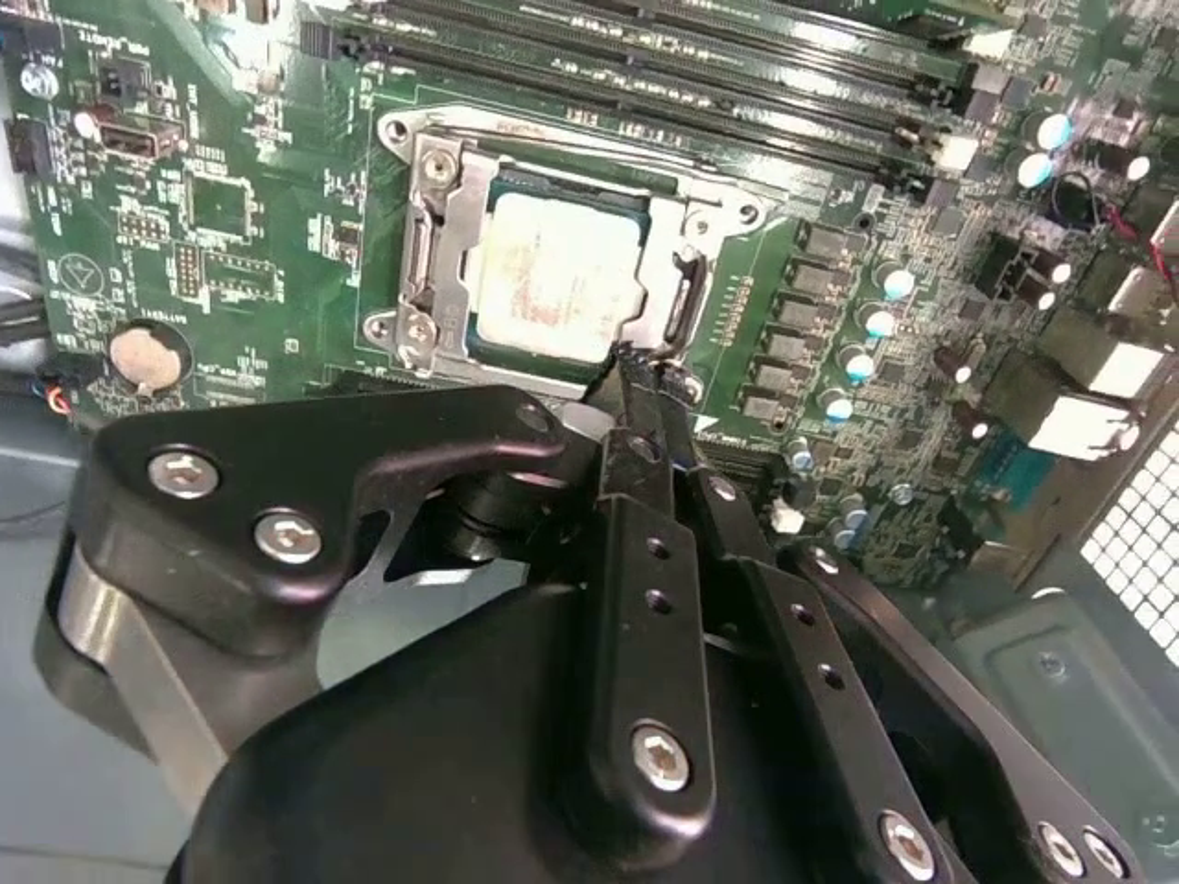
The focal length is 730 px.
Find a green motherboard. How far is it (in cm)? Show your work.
Pixel: (291, 197)
Endpoints: (46, 292), (1124, 292)
Size in pixels = 1124 - 46 = 1078 px
Actual size: about 29.8 cm
Depth = focal length * actual size / size in pixels = 730 * 29.8 / 1078 = 20.2 cm
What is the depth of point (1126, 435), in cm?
19.7
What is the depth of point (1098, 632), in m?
0.196
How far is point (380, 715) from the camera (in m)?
0.062
